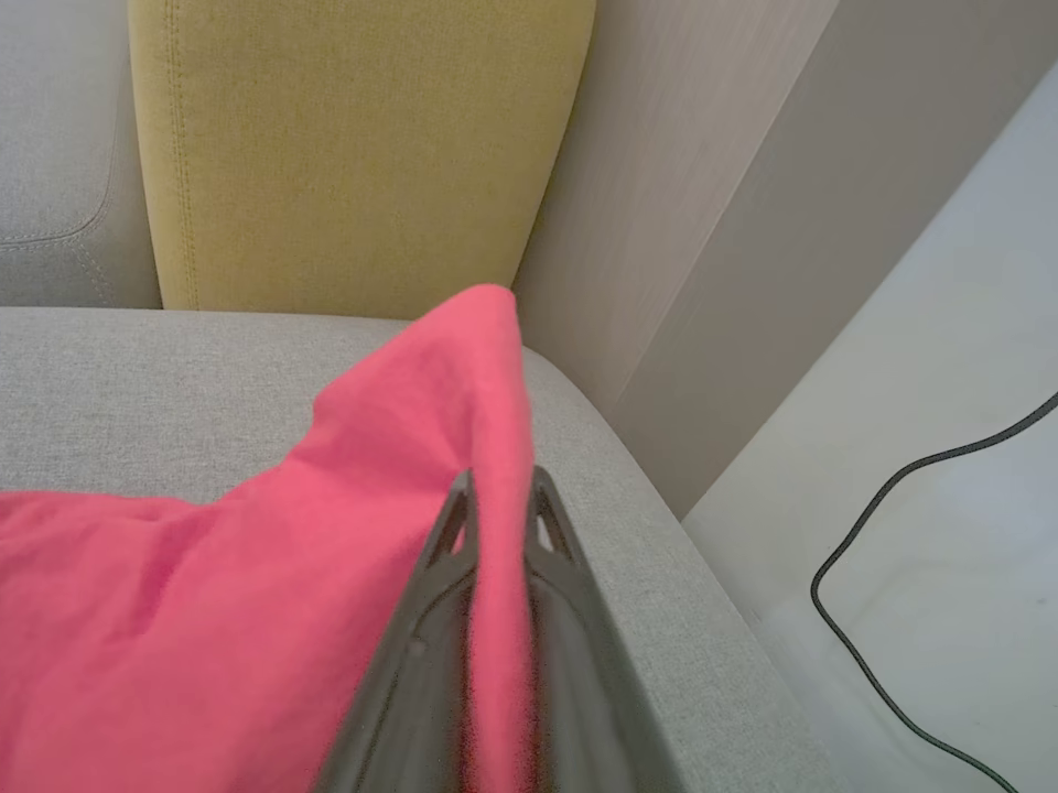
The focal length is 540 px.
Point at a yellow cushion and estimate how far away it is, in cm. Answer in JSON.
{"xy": [355, 119], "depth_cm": 35.8}
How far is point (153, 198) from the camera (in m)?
0.402
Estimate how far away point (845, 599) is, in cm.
52.5
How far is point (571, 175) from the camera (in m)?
0.469
